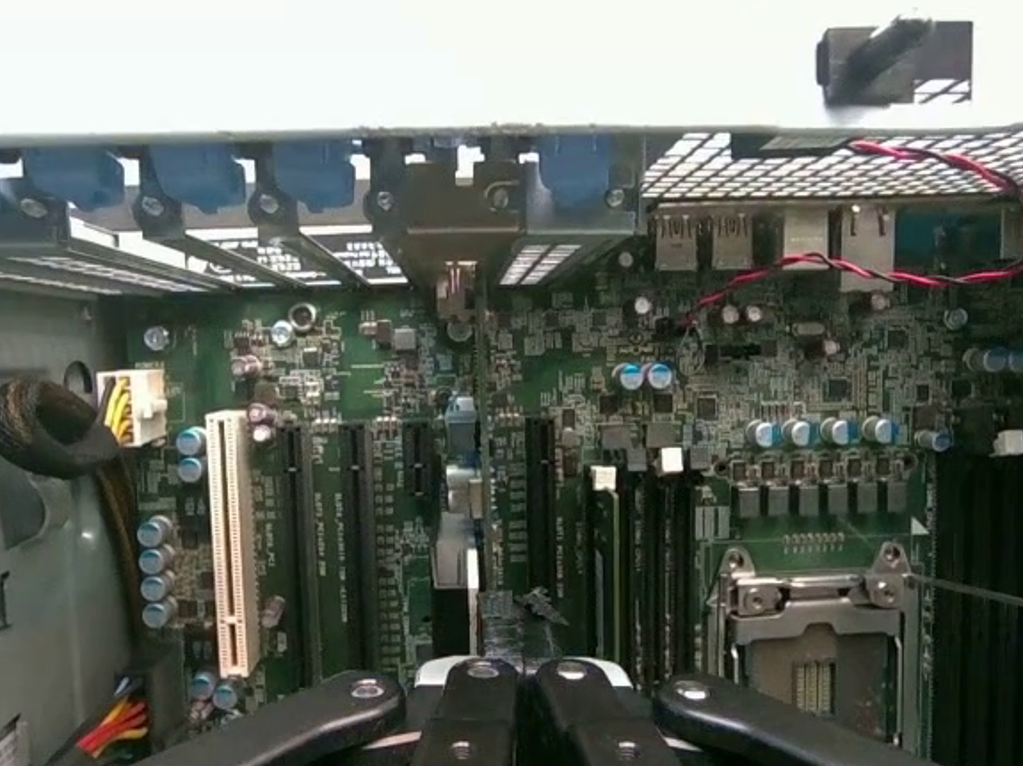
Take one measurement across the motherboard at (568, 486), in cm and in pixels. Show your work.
Actual size ~ 27.4 cm
Edges: (139, 473), (934, 498)
Apparent size = sqrt((934 - 139)**2 + (498 - 473)**2) = 795 px
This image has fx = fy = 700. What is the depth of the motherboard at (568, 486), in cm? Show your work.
Depth = focal length * actual size / apparent size = 700 * 27.4 / 795 = 24.1 cm
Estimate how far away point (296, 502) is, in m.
0.229
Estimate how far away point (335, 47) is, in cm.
8.1
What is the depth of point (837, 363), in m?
0.239
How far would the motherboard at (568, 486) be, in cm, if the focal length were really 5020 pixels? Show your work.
Depth = focal length * actual size / apparent size = 5020 * 27.4 / 795 = 173.0 cm
